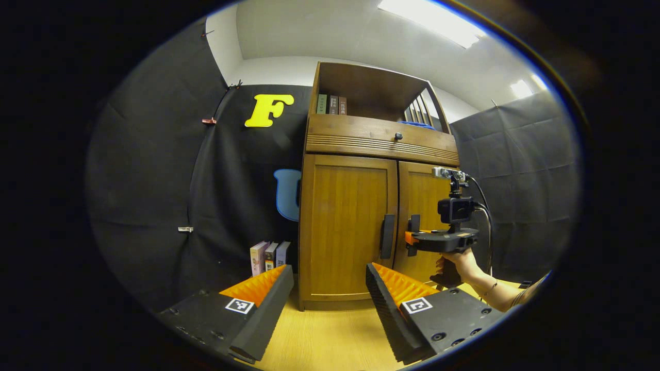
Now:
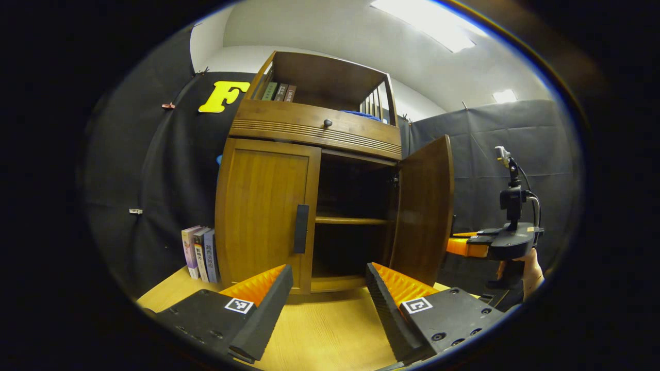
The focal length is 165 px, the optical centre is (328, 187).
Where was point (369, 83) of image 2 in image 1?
[412, 91]
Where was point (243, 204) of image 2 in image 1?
[329, 218]
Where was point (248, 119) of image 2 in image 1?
[322, 134]
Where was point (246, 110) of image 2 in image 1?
[317, 124]
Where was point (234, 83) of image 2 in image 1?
[275, 96]
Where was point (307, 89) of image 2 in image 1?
[355, 100]
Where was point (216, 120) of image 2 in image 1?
[265, 134]
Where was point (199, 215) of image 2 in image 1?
[259, 230]
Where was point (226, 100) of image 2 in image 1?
[272, 113]
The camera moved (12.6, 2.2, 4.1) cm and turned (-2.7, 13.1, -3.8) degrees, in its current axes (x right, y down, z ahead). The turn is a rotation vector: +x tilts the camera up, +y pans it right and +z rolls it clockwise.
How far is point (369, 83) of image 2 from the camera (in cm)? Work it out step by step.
Same point in image 1: (412, 91)
Lens distortion: too large to triangulate
Depth by eye: about 73.3 cm
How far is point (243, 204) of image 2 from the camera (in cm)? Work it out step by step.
Same point in image 1: (329, 218)
Lens distortion: too large to triangulate
Depth by eye: about 40.1 cm
